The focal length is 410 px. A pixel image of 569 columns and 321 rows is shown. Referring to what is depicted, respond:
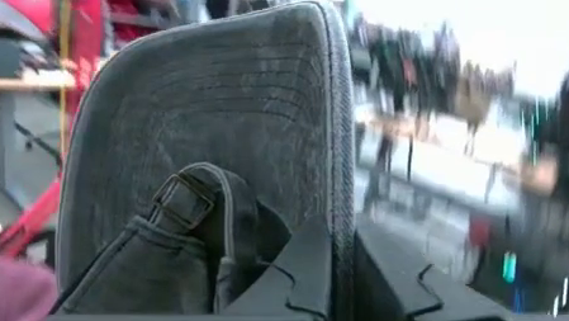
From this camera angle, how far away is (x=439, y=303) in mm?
59

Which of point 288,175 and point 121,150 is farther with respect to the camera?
point 121,150

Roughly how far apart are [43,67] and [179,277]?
2684 mm

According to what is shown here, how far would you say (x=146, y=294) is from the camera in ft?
0.450

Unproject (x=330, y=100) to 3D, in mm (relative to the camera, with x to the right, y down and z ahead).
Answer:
(12, -16, 108)

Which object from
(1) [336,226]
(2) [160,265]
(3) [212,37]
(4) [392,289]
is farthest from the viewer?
(3) [212,37]

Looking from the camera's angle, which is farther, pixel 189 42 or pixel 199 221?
pixel 189 42

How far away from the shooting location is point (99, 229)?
178mm

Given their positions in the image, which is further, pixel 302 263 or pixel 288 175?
pixel 288 175

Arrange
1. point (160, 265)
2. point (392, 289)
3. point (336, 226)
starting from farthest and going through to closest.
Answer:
1. point (160, 265)
2. point (336, 226)
3. point (392, 289)

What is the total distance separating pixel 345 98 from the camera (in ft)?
0.360

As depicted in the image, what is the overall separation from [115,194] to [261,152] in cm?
7.2

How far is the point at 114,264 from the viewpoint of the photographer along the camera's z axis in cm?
13.8

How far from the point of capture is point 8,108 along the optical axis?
8.122 ft

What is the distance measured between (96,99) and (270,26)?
0.085 m

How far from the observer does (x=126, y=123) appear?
180 millimetres

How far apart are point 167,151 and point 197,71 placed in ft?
0.118

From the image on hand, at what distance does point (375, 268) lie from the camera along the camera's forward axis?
2.85 inches

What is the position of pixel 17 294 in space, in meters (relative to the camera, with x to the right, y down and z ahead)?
(-0.211, 0.106, 0.325)

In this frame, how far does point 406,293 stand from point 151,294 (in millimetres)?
101

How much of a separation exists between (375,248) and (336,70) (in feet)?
0.177

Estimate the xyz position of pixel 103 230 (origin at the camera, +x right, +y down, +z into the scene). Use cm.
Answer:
(-7.8, 3.0, 17.8)

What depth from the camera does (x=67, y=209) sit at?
0.176m
